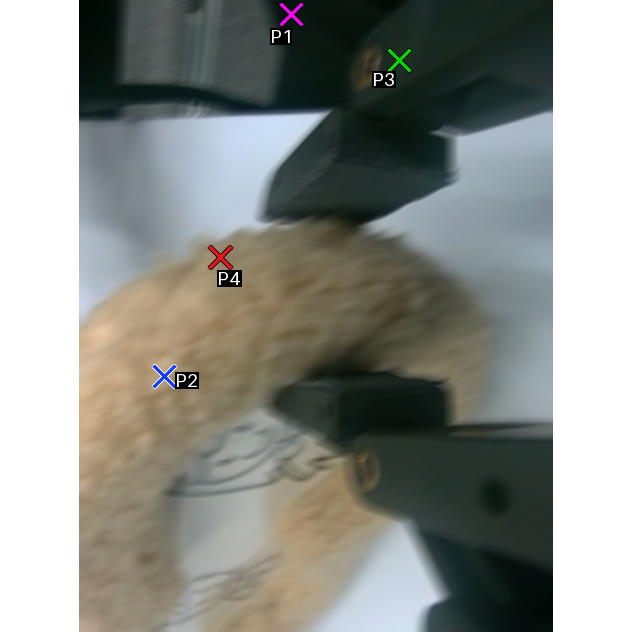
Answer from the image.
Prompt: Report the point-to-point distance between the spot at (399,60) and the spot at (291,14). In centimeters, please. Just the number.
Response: 26.8

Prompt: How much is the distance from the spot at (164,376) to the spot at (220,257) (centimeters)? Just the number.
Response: 2.8

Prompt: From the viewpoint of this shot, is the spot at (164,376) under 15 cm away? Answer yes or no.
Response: yes

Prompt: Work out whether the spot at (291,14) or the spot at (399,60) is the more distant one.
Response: spot at (291,14)

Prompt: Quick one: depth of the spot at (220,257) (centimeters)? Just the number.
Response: 9.4

